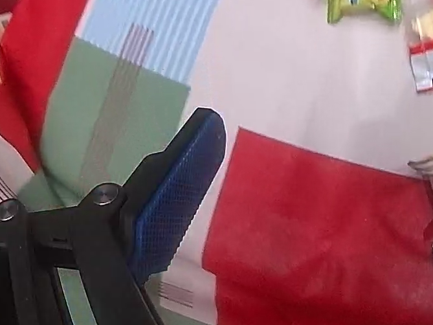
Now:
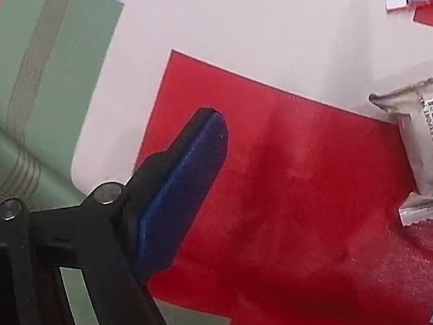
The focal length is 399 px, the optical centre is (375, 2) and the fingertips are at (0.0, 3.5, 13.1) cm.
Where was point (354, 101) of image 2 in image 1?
[395, 164]
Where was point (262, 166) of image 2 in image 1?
[320, 218]
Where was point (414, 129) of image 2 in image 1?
out of view
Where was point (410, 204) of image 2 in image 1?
out of view
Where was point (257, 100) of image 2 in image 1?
[315, 166]
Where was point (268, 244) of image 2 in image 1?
[325, 279]
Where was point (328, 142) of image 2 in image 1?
[374, 197]
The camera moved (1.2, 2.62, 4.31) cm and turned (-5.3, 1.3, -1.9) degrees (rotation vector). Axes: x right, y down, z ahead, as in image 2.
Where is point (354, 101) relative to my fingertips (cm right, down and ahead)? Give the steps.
Same point in image 1: (395, 164)
Lens distortion: too large to triangulate
Estimated depth ≈ 16.9 cm
Right of the camera = (x − centre x) × depth ÷ focal length = (354 − 375) × 16.9 ÷ 399 = -0.9 cm
Down from the camera = (y − centre y) × depth ÷ focal length = (101 − 2) × 16.9 ÷ 399 = 4.2 cm
From the fingertips = (right, down, depth) − fingertips = (-0.9, 4.2, 16.9) − (0.0, 3.5, 13.1) = (-0.9, 0.7, 3.8) cm
Between the fingers? no
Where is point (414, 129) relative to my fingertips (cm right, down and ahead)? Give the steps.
Same point in image 1: out of view, so can't triangulate
Estimated depth ≈ 14.3 cm
Right of the camera ≈ 1.5 cm
Down from the camera ≈ 4.7 cm
From the fingertips = (right, down, depth) − fingertips = (1.5, 4.7, 14.3) − (0.0, 3.5, 13.1) = (1.5, 1.2, 1.2) cm
Between the fingers? maybe
